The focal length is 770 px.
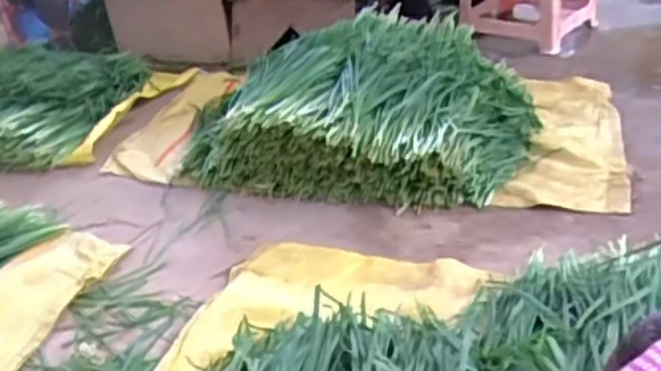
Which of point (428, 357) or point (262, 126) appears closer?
point (428, 357)

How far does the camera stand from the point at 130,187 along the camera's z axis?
145.4cm

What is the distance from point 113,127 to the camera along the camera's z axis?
5.460 feet

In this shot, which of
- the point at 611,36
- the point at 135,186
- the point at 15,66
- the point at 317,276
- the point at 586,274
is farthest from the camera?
the point at 611,36

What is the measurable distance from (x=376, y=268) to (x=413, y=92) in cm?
37.8

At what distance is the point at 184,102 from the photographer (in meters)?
1.707

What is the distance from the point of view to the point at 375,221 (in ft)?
4.220

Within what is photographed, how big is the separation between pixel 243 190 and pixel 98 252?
289 millimetres

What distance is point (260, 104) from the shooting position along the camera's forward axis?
52.46 inches

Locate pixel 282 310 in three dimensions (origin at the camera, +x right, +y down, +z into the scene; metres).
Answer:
(-0.067, 0.175, 1.075)

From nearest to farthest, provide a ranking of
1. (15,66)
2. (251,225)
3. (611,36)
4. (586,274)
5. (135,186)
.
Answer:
(586,274)
(251,225)
(135,186)
(15,66)
(611,36)

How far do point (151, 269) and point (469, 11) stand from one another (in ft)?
4.451

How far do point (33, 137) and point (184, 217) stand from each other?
0.410 m

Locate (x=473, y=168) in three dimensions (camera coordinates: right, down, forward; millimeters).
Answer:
(240, -28, 1324)

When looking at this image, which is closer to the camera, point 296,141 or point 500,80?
point 296,141

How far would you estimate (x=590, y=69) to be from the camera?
6.056 ft

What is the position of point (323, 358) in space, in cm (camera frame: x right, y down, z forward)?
(-0.8, 19.2, 86.1)

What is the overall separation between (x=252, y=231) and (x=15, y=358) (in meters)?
0.436

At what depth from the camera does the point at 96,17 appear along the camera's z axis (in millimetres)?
2096

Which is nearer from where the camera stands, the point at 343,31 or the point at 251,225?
the point at 251,225

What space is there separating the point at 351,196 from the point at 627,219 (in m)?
0.442

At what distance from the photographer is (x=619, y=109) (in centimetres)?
163.7

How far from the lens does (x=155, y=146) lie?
5.249 ft
